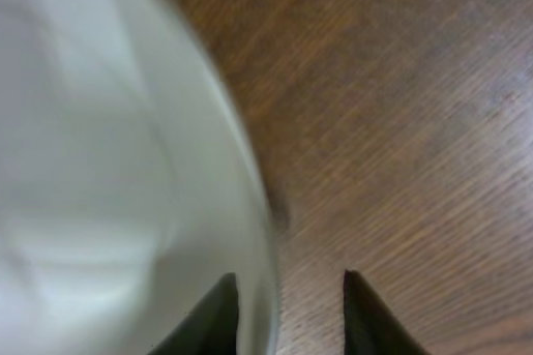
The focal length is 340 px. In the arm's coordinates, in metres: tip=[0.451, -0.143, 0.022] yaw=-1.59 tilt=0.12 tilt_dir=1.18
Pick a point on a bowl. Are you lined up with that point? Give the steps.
Bowl: at (110, 189)
Going straight down, the gripper lands at: (291, 235)
Offset right in the image ~ -0.065 m
Offset up in the image ~ 0.015 m
Image right, in the arm's axes = (cos(yaw), sin(yaw)) = (cos(-1.59), sin(-1.59)) = (-0.019, -1.000)
Image up, in the arm's axes = (-sin(yaw), cos(yaw)) = (1.000, -0.019)
Move = offset right * image right + offset up * image up = -0.065 * (-0.019, -1.000) + 0.015 * (1.000, -0.019) = (0.016, 0.065) m
Goal = tip + move = (0.451, -0.143) + (0.016, 0.065) = (0.467, -0.078) m
Distance to move = sqrt(0.016**2 + 0.065**2) = 0.067 m
Lined up (within 0.02 m)? 0.067 >= 0.02, so no
